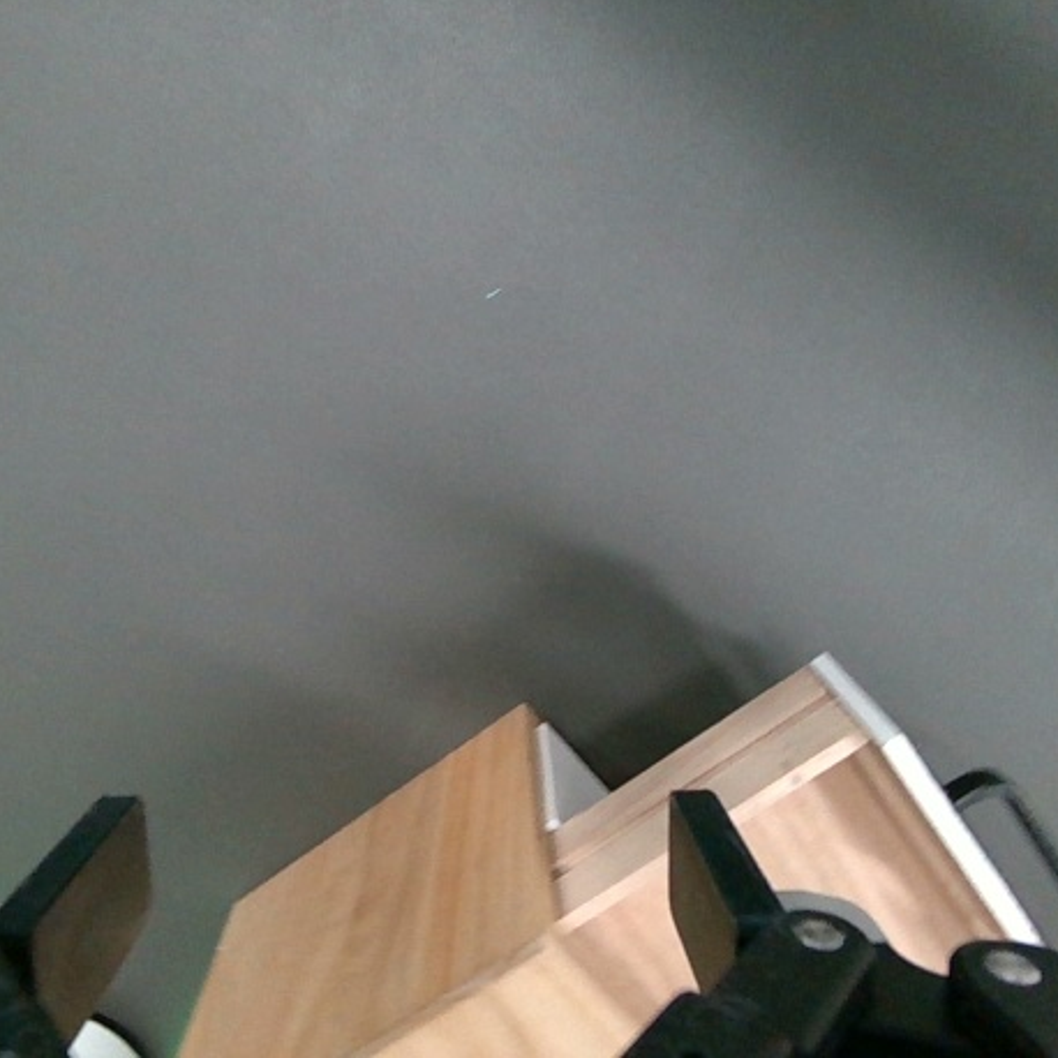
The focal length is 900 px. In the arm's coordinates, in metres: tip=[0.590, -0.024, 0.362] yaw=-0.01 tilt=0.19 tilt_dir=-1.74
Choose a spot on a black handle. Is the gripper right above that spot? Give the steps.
Black handle: pixel (978, 786)
Going straight down, the gripper lands at: (469, 448)
Offset right in the picture ≈ 0.237 m
Offset up in the picture ≈ -0.132 m
Picture right, in the arm's axes = (cos(yaw), sin(yaw)) = (cos(-0.01), sin(-0.01)) = (1.000, -0.010)
Picture up, in the arm's axes = (-sin(yaw), cos(yaw)) = (0.010, 1.000)
Move = offset right * picture right + offset up * picture up = 0.237 * (1.000, -0.010) + (-0.132) * (0.010, 1.000) = (0.236, -0.134) m
Goal = tip + move = (0.590, -0.024) + (0.236, -0.134) = (0.826, -0.158) m
Distance to move = sqrt(0.236^2 + (-0.134)^2) = 0.271 m
Lined up (within 0.02 m)? 0.271 >= 0.02, so no
